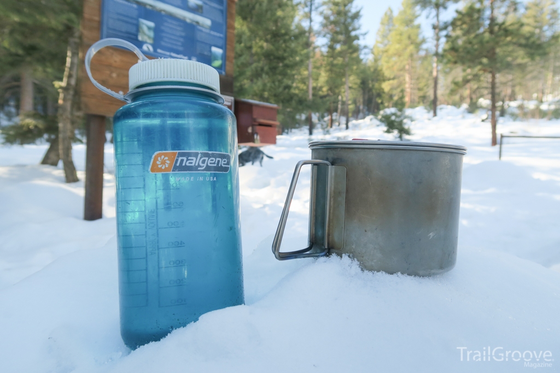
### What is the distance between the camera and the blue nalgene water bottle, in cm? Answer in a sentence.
The camera is separated from the blue nalgene water bottle by 27.8 cm.

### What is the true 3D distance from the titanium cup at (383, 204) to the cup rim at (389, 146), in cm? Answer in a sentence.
A string stretched from the titanium cup at (383, 204) to the cup rim at (389, 146) would measure 4.6 cm.

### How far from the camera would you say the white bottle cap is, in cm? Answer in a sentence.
Looking through the camera, the white bottle cap is about 28.3 cm away.

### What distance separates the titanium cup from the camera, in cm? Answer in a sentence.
The titanium cup has a depth from the camera of 31.0 cm.

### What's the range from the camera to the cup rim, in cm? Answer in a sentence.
The range from the camera to the cup rim is 30.7 cm.

